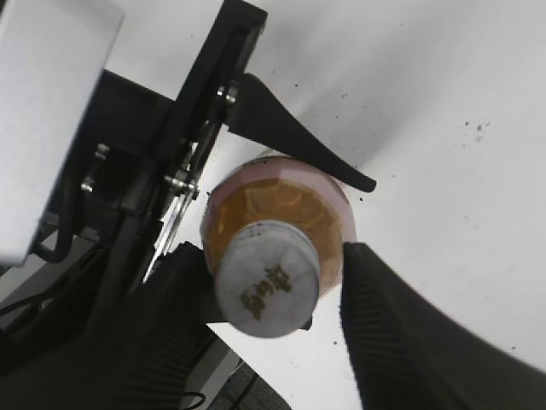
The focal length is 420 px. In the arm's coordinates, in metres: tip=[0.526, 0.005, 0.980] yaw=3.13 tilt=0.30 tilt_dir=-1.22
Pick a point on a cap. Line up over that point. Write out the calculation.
Cap: pixel (267, 289)
Spot straight below the gripper: (271, 276)
Offset right in the picture ≈ 0.000 m
Offset up in the picture ≈ 0.001 m
Picture right, in the arm's axes = (cos(yaw), sin(yaw)) = (cos(3.13), sin(3.13)) = (-1.000, 0.012)
Picture up, in the arm's axes = (-sin(yaw), cos(yaw)) = (-0.012, -1.000)
Move = offset right · picture right + offset up · picture up = 0.000 · (-1.000, 0.012) + 0.001 · (-0.012, -1.000) = (0.000, -0.001) m
New position = tip + move = (0.526, 0.005) + (0.000, -0.001) = (0.526, 0.004) m
Distance to move = √(0.000² + (-0.001)²) = 0.001 m
Lined up before the move (within 0.02 m)? 0.001 < 0.02, so yes
